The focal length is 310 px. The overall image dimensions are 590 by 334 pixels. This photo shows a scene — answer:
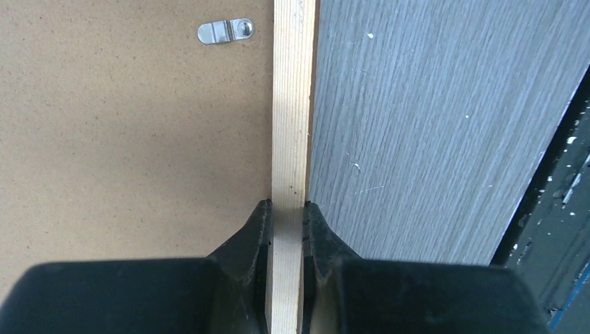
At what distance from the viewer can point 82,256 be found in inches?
7.21

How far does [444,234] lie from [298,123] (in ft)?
0.520

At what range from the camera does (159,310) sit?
0.100 feet

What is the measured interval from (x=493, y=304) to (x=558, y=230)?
0.831 feet

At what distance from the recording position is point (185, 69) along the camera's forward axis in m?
0.131

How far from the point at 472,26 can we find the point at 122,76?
0.595 feet

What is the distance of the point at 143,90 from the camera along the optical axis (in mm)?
137

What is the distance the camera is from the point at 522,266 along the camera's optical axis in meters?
0.232

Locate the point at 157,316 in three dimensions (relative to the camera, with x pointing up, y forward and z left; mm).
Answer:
(-15, 30, 13)

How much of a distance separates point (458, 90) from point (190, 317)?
0.198 m

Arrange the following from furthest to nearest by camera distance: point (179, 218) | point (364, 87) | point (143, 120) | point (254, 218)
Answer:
1. point (364, 87)
2. point (179, 218)
3. point (143, 120)
4. point (254, 218)

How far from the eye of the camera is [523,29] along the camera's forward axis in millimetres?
174

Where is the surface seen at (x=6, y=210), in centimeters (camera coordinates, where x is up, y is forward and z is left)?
(-2.4, 17.0, 16.0)

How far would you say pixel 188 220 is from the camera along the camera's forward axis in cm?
16.4

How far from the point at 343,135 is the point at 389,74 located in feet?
0.143

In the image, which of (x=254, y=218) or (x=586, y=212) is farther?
(x=586, y=212)

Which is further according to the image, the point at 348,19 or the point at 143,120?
the point at 348,19

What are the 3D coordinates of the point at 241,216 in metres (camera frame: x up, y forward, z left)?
(-0.026, 0.159, 0.028)

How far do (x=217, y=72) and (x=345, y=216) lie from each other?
13.2 cm

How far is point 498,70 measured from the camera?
0.182m

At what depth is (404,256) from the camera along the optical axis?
0.230 metres

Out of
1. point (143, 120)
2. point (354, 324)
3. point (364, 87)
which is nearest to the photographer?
point (354, 324)
